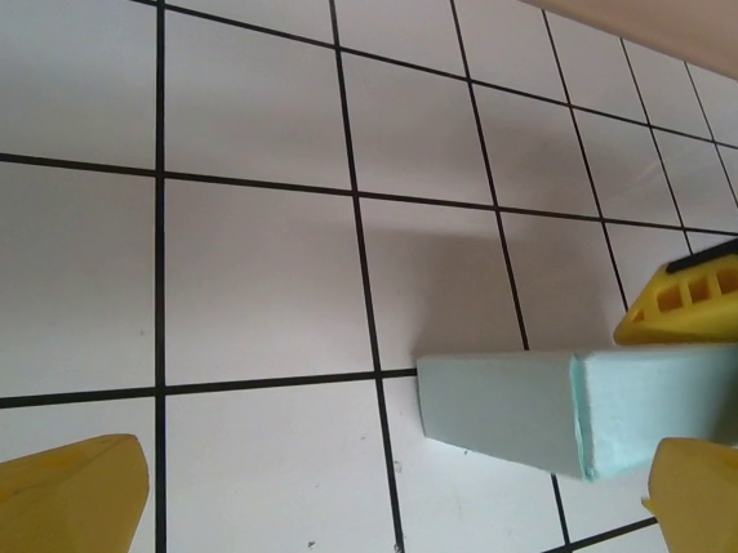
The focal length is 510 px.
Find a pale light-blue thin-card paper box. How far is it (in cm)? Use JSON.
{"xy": [587, 415], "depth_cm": 16.9}
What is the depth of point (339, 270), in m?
0.26
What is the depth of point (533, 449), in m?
0.19
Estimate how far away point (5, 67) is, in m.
0.22
